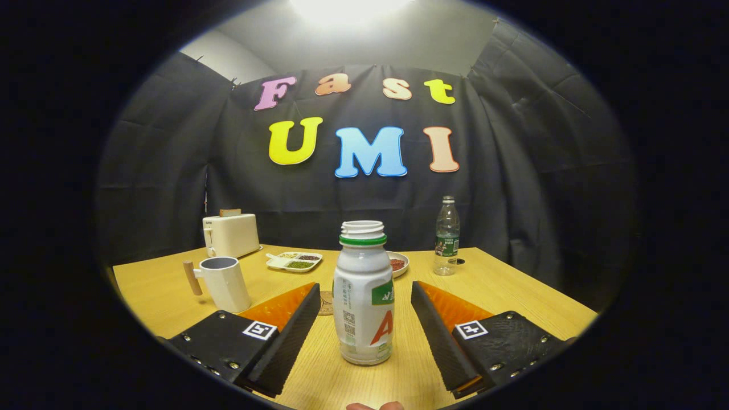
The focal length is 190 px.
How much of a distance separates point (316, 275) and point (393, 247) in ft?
1.614

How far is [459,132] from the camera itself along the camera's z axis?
0.882 meters

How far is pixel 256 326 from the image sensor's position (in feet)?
0.206

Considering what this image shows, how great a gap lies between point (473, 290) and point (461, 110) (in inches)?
43.97

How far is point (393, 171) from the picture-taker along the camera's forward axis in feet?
2.896

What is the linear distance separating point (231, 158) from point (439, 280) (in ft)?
4.237

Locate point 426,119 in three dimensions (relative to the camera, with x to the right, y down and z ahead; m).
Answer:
(0.321, -0.600, 0.894)

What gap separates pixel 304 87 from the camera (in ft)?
2.982

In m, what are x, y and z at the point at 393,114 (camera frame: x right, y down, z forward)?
(0.130, -0.618, 0.895)

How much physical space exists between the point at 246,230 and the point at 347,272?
625 millimetres

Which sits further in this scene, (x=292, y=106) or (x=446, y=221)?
(x=292, y=106)

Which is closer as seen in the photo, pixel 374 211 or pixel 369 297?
pixel 369 297

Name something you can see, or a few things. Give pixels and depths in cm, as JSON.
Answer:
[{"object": "bottle", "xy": [364, 296], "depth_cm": 12.8}, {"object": "table", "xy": [512, 296], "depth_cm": 25.3}]

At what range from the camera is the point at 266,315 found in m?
0.082

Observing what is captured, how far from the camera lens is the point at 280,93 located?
904 millimetres

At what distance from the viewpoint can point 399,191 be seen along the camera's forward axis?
0.883m

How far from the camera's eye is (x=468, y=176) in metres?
0.860

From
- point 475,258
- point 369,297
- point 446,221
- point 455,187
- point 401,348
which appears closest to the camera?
point 369,297
